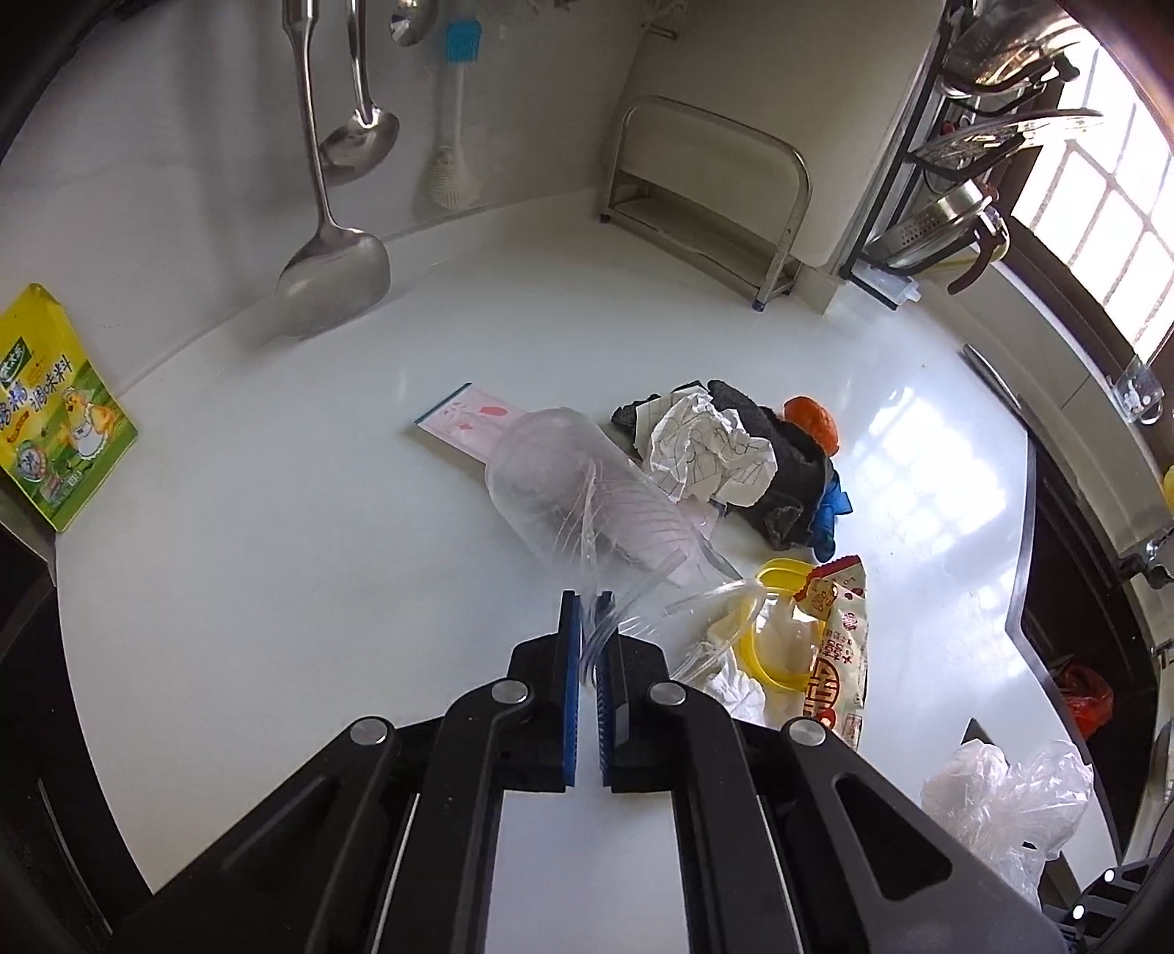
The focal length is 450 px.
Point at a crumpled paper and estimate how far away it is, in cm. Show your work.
Location: (709, 448)
Edge pixels: (662, 417), (754, 501)
Apparent size = sqrt((754 - 662)**2 + (501 - 417)**2) = 125 px
Real size ~ 6.2 cm
Depth = focal length * real size / apparent size = 450 * 6.2 / 125 = 22.3 cm
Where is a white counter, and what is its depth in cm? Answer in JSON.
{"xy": [294, 588], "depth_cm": 20.4}
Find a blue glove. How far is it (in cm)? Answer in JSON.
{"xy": [833, 511], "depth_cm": 25.2}
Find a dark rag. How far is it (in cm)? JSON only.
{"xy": [789, 470], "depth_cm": 24.0}
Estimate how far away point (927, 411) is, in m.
0.368
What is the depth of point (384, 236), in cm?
32.3
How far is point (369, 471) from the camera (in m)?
0.249
